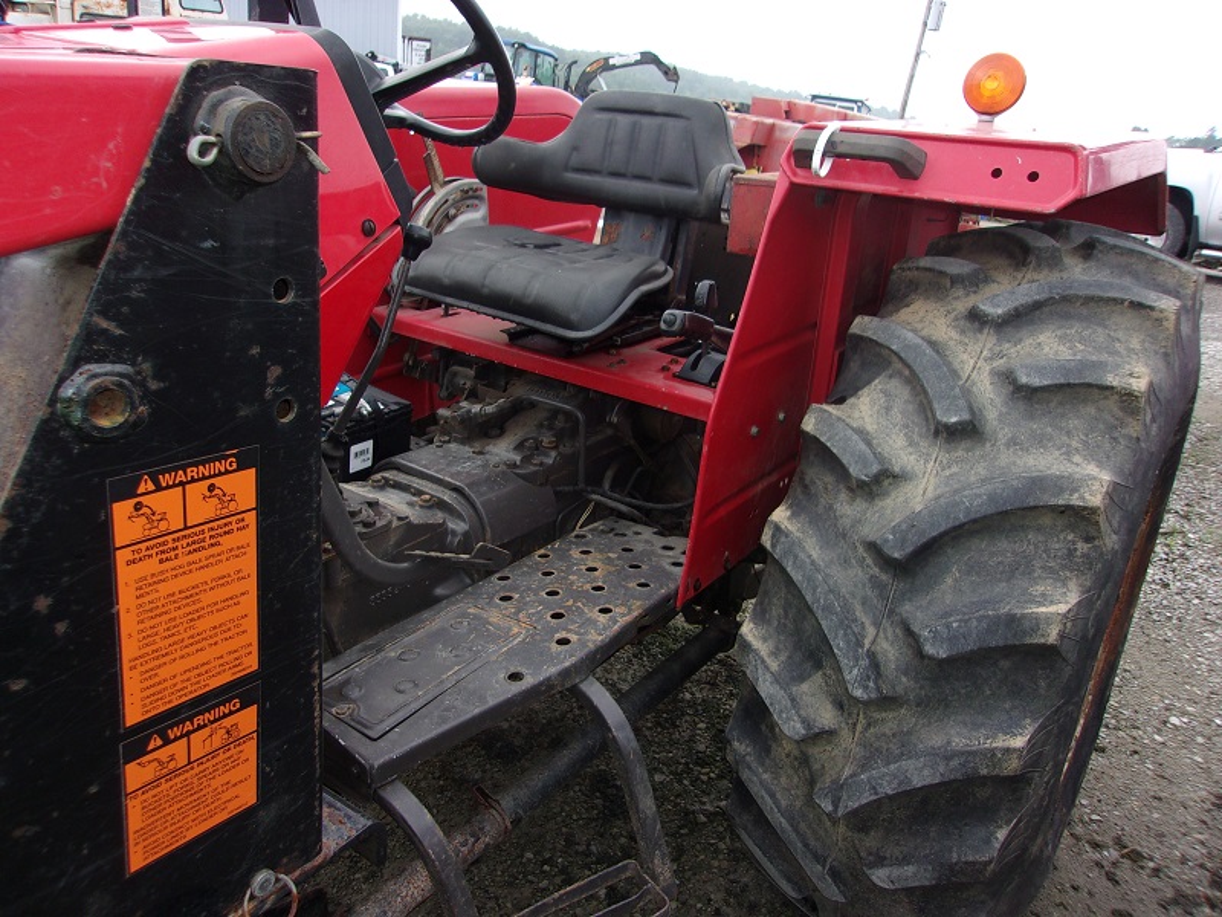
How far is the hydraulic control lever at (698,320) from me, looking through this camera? 7.9 ft
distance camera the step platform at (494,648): 6.6 ft
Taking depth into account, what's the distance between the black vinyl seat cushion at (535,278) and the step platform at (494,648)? 2.3 ft
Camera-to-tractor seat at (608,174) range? 9.2 ft
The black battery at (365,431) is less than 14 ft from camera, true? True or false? true
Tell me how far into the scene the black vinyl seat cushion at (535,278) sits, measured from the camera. 7.9 ft
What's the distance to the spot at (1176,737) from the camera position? 9.2 ft
